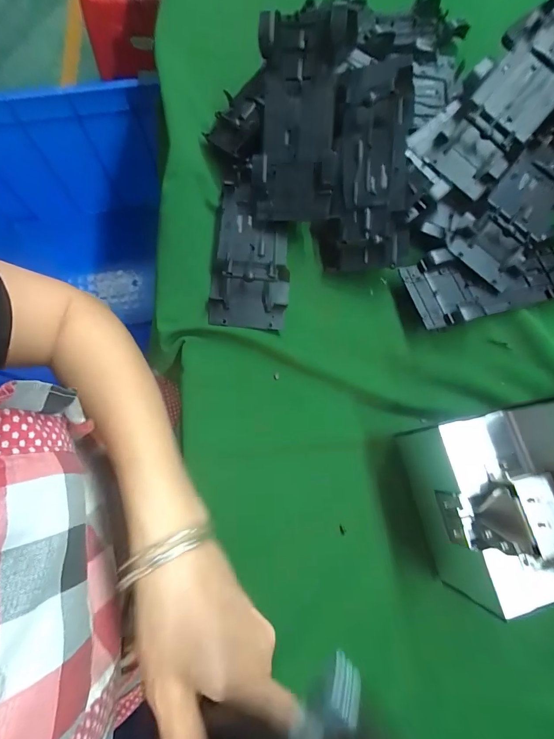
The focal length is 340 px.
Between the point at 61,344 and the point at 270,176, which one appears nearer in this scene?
the point at 61,344

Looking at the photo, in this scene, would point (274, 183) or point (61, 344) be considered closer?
point (61, 344)

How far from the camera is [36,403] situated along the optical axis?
0.191m

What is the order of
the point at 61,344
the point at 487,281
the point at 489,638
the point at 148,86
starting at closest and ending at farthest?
the point at 61,344
the point at 489,638
the point at 487,281
the point at 148,86

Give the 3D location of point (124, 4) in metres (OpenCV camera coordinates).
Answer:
(-0.401, -0.962, 0.905)

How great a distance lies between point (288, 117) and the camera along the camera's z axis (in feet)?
1.098

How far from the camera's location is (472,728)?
0.262 m

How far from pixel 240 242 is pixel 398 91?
195 millimetres

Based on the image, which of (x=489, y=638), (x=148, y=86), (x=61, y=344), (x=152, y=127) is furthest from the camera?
(x=152, y=127)

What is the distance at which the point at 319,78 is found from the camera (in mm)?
336

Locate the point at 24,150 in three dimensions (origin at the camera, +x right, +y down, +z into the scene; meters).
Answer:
(-0.545, -0.471, 0.738)

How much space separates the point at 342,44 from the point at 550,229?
282 mm

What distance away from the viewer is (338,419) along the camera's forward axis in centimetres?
31.4

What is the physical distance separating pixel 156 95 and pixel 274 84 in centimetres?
45.9

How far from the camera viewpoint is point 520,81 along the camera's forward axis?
0.338 m

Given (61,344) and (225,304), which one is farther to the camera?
(225,304)

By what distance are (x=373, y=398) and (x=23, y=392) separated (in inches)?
10.48

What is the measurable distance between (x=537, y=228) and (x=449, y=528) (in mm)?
314

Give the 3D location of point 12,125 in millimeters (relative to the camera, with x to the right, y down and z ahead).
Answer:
(-536, -492, 691)

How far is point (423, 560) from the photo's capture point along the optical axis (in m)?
0.289

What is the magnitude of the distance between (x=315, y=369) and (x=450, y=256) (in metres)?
0.179

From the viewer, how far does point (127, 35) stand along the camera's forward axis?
99.7cm

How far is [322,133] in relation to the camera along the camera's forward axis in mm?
324
